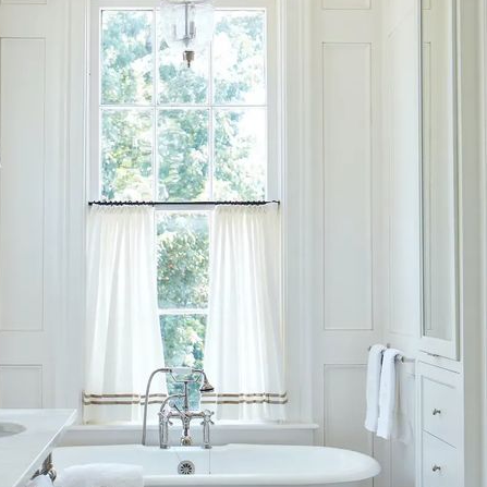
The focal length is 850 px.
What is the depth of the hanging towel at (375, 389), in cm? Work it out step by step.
Endpoints: (378, 344), (368, 431)
Actual span ≈ 38.0 cm
Span in pixels = √((378 - 368)² + (431 - 344)²) = 88 px
Depth = focal length × actual span / span in pixels = 850 × 38.0 / 88 = 367.0 cm
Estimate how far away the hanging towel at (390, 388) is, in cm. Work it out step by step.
Endpoints: (391, 348), (385, 440)
Actual span ≈ 37.6 cm
Span in pixels = √((391 - 385)² + (440 - 348)²) = 92 px
Depth = focal length × actual span / span in pixels = 850 × 37.6 / 92 = 347.4 cm
